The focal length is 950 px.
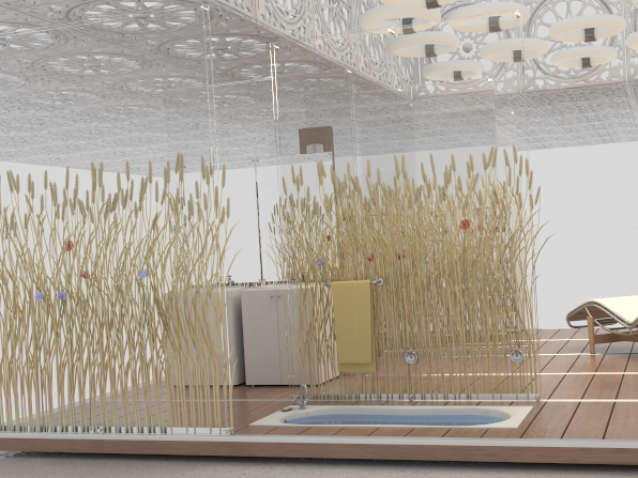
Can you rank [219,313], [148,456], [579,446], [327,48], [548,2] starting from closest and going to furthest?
[579,446]
[219,313]
[148,456]
[327,48]
[548,2]

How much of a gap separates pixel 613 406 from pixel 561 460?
1194mm

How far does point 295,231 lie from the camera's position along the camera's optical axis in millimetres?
6869

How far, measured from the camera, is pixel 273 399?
277 inches

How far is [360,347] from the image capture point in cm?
662

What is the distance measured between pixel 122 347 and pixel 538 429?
2.58m

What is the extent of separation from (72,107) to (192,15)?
3.26ft

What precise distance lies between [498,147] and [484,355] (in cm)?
141

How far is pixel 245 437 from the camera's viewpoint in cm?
567

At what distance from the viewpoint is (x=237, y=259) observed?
8.39 meters

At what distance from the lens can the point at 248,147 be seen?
8.36 m

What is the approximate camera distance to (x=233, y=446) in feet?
18.7

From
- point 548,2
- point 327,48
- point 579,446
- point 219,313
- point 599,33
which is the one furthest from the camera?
point 548,2

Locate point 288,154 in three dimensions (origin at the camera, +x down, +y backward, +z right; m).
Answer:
(-0.61, -6.88, -0.22)

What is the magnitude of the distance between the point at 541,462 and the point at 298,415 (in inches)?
75.4

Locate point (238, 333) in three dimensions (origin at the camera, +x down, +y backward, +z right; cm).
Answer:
(78, -788, -67)

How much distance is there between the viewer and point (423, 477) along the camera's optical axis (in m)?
5.08

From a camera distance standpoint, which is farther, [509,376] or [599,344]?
[599,344]

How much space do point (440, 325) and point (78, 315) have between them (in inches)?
94.7

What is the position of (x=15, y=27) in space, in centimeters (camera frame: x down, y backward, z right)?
(-150, -682, -215)

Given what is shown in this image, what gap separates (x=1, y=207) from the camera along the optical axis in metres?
6.24

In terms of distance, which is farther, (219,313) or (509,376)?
(509,376)

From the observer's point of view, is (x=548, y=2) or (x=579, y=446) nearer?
(x=579, y=446)
